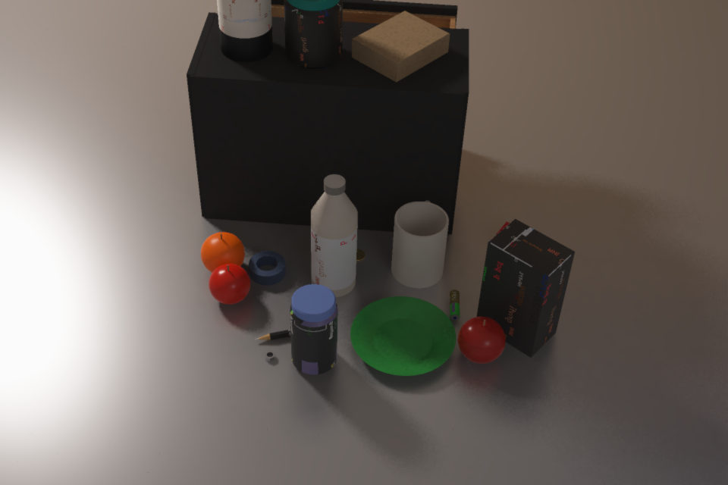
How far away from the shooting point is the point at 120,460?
1.281 m

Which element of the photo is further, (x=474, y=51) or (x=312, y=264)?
(x=474, y=51)

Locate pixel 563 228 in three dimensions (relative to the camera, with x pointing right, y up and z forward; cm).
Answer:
(31.9, 2.2, 162.3)

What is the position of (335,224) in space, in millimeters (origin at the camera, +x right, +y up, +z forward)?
(-39, 25, 1403)

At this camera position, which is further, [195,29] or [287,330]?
[195,29]

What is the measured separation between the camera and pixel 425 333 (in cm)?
144.6

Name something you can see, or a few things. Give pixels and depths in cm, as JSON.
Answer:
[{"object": "battery", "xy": [454, 305], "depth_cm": 147.4}, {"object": "plate", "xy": [403, 336], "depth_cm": 144.1}]

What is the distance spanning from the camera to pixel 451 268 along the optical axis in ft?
5.083

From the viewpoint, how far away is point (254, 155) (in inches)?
59.89

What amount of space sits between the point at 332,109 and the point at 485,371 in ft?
1.411

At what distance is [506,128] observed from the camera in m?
1.814

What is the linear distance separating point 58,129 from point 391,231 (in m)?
0.631

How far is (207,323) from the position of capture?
4.766 feet

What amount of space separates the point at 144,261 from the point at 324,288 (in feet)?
1.141

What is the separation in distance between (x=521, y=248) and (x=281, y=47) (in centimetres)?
46.7

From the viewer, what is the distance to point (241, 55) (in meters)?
1.454

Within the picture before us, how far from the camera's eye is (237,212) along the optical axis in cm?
160.3

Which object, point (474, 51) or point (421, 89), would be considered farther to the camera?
point (474, 51)
